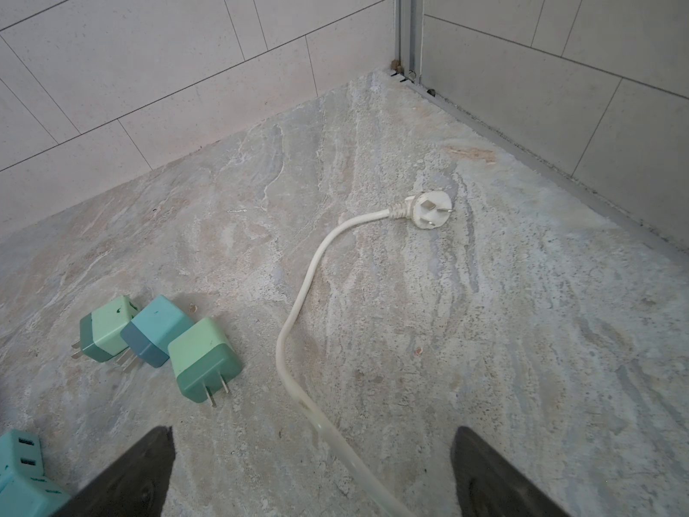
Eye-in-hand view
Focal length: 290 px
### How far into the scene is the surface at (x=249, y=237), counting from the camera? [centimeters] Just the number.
30.6

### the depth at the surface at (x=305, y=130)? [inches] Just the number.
16.7

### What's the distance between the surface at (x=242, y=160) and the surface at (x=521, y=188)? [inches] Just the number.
13.2

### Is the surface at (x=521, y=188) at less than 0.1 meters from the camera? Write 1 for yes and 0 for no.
0

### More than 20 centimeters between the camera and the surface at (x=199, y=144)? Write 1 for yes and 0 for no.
1

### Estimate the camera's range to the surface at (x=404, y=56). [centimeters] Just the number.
51.7

